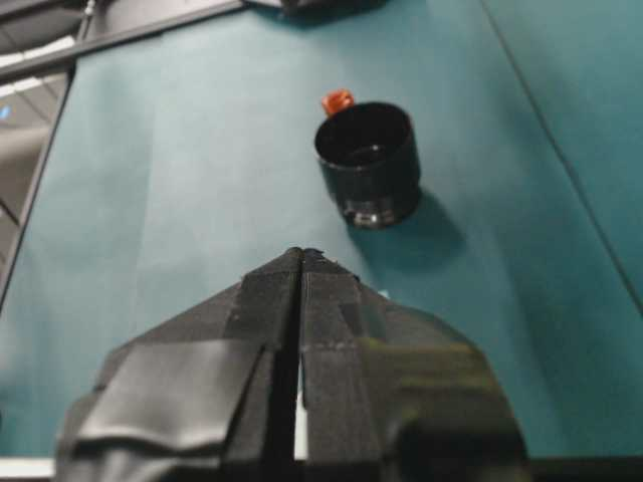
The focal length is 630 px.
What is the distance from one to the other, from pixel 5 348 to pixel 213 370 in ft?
1.610

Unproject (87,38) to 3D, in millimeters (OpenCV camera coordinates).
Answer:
(-331, -313, 837)

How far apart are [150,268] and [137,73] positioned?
0.324m

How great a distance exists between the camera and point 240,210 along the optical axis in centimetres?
52.5

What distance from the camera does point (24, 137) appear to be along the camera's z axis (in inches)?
29.32

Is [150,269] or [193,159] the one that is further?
[193,159]

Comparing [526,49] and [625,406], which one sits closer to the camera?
[625,406]

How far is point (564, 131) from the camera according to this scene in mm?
495

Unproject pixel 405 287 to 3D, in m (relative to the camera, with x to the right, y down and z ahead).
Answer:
(0.049, 0.012, 0.432)

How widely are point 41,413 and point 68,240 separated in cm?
17.5

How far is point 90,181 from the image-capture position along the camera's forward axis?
23.77 inches

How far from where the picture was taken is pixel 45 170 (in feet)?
2.089

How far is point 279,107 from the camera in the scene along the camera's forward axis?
0.607 meters

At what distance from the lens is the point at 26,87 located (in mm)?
804

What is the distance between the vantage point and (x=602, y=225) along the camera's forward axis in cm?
42.6

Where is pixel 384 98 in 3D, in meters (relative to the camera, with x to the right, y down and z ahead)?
(0.046, -0.158, 0.577)

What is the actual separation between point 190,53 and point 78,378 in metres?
0.426

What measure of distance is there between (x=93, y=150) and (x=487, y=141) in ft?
1.288

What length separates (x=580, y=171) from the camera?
463 millimetres

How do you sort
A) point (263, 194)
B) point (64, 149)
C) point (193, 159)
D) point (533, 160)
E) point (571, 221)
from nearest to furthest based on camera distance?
point (571, 221) < point (533, 160) < point (263, 194) < point (193, 159) < point (64, 149)

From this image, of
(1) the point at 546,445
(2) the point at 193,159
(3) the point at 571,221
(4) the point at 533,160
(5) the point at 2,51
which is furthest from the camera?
(5) the point at 2,51

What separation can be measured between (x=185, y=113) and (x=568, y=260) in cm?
41.0

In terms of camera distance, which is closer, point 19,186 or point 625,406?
point 625,406
